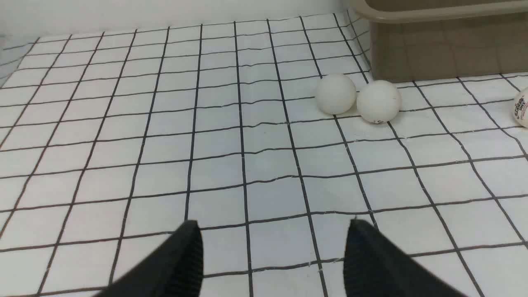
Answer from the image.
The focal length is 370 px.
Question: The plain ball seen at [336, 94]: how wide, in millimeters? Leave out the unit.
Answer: 39

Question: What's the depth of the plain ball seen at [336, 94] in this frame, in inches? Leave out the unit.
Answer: 14.2

